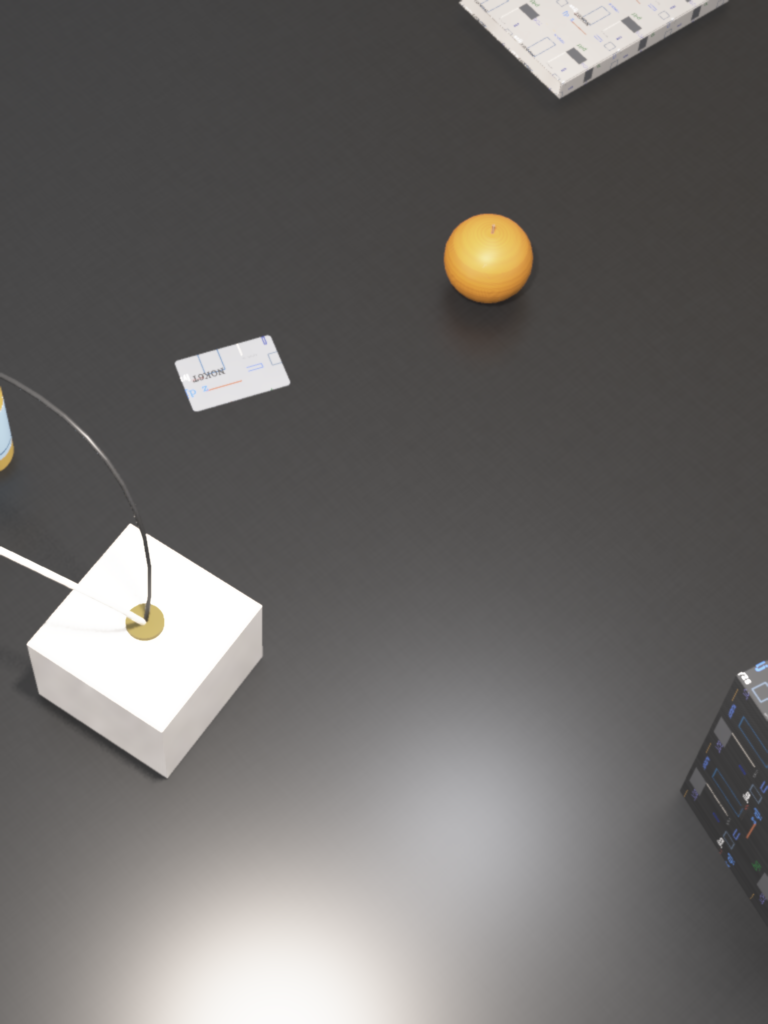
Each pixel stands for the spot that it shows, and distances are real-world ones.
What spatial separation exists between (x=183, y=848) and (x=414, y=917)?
0.177 m

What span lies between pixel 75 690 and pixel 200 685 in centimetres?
9.6

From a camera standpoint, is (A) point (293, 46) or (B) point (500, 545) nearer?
(B) point (500, 545)

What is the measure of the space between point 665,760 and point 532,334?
40.5 cm

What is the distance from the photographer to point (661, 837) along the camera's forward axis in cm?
143.9

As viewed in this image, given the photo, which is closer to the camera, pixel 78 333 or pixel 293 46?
pixel 78 333

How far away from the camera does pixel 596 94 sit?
1.809m

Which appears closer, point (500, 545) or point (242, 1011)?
point (242, 1011)

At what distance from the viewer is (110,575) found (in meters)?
1.425

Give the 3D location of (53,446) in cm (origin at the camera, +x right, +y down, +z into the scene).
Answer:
(-27.3, -5.4, 158.4)

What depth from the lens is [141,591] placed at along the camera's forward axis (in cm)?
142.0

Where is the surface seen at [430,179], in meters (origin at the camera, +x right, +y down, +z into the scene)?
(0.042, -0.303, 1.747)

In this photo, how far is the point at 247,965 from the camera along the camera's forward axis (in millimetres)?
1374

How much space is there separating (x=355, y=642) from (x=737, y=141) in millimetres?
635

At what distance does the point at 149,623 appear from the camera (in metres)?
1.401

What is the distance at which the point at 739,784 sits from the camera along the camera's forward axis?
4.427 ft

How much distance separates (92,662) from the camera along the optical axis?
1.389 meters

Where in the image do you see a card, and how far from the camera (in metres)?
[232,373], 1.628 metres
